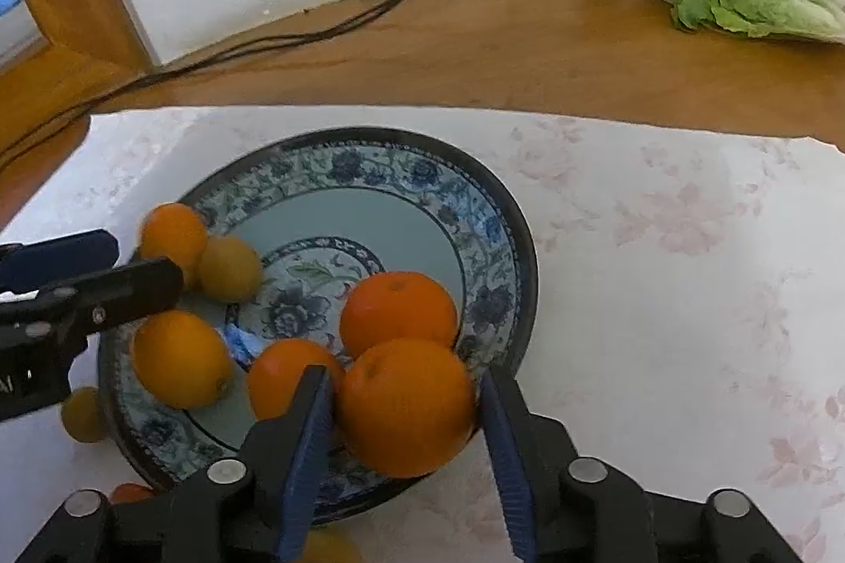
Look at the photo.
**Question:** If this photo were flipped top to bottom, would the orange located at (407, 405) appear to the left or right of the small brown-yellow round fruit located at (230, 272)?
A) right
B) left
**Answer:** A

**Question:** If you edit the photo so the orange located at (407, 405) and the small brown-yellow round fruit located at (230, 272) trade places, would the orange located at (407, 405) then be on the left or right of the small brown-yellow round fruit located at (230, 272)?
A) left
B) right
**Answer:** A

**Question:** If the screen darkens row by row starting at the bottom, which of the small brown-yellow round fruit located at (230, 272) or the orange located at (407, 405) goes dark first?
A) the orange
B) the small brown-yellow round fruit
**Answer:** A

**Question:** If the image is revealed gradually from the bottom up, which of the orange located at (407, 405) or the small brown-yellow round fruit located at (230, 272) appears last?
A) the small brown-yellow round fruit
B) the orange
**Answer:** A

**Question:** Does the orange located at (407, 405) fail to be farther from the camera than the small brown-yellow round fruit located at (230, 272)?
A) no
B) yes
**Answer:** B

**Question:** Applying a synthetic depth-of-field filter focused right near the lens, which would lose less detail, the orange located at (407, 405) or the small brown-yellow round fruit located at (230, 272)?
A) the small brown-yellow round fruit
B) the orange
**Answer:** B

